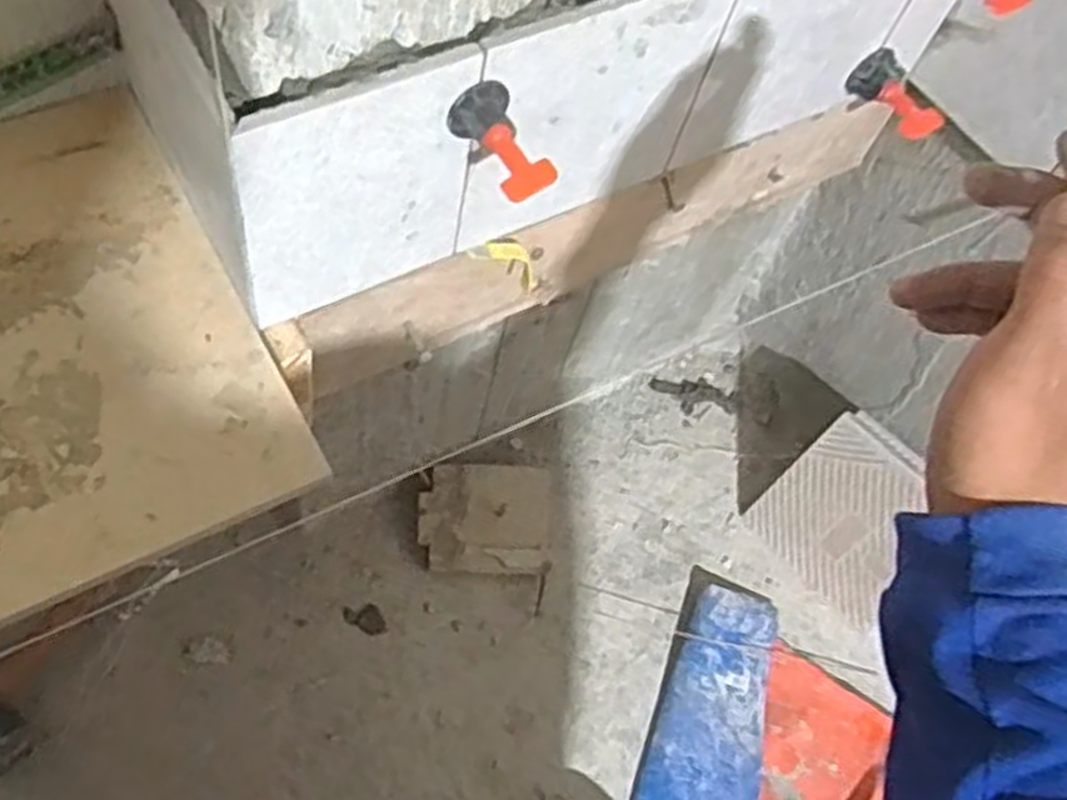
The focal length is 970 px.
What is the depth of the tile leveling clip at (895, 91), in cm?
60.7
